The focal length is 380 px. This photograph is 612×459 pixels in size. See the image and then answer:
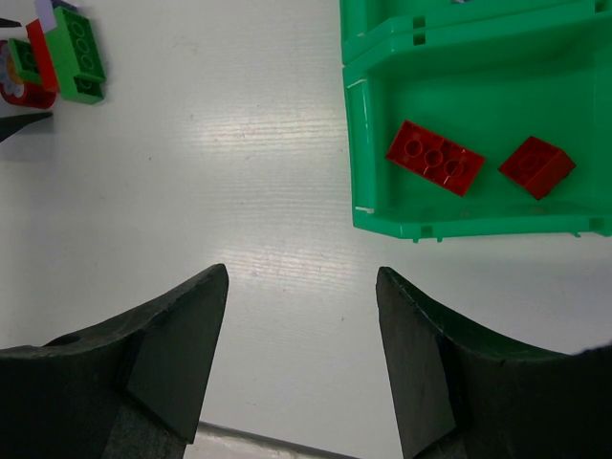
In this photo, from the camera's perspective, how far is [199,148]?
0.351 metres

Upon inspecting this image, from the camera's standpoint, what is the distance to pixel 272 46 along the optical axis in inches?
12.41

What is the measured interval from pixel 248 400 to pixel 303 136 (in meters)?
0.264

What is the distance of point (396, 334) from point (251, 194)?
0.253 m

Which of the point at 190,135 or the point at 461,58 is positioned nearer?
the point at 461,58

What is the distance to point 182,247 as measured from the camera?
373mm

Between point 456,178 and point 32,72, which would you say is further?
point 32,72

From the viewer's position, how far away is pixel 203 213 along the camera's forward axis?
360mm

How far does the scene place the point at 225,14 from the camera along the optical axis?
0.323 meters

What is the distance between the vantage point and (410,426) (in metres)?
0.094

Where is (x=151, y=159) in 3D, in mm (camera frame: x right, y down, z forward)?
(-160, -67, 368)

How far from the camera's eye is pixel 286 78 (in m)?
0.316

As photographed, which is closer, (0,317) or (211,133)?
(211,133)

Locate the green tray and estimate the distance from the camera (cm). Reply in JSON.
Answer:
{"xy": [478, 225], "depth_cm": 21.4}

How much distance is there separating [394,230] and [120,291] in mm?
318

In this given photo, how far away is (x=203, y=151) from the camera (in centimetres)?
35.0

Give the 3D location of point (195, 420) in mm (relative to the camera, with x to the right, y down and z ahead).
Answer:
(-36, 59, 113)

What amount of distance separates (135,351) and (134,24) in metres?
0.376
